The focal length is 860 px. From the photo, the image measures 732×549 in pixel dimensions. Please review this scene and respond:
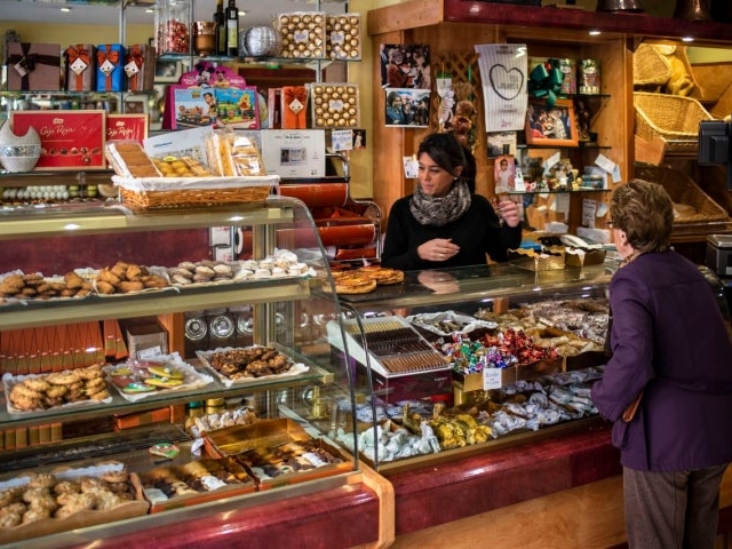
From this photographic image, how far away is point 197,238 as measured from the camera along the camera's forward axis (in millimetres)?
2817

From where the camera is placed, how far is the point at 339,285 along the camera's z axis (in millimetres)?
2989

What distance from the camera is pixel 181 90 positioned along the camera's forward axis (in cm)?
453

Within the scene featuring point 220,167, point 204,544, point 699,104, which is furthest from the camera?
point 699,104

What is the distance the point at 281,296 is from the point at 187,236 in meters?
0.39

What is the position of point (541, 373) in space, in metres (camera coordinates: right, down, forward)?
(0.64, 0.36, 3.15)

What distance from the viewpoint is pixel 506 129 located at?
18.5 ft

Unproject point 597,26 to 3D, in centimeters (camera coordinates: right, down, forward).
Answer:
(149, -160, 557)

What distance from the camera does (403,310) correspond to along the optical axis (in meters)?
2.93

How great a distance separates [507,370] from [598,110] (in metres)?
3.69

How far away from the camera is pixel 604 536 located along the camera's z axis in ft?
10.5

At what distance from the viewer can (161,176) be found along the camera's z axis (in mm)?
2568

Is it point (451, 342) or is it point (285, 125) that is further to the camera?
point (285, 125)

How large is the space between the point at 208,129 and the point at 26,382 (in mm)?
1005

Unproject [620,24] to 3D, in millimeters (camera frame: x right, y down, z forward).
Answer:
(1665, -1636, 5655)

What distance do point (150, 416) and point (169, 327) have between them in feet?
1.58

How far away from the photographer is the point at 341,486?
2585 millimetres

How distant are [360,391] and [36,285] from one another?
103 cm

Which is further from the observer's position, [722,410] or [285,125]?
[285,125]

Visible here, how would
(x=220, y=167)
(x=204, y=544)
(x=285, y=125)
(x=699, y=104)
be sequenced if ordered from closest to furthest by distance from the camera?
(x=204, y=544) < (x=220, y=167) < (x=285, y=125) < (x=699, y=104)

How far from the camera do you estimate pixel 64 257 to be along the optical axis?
2.57 m

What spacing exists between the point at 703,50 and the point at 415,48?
2.95 meters
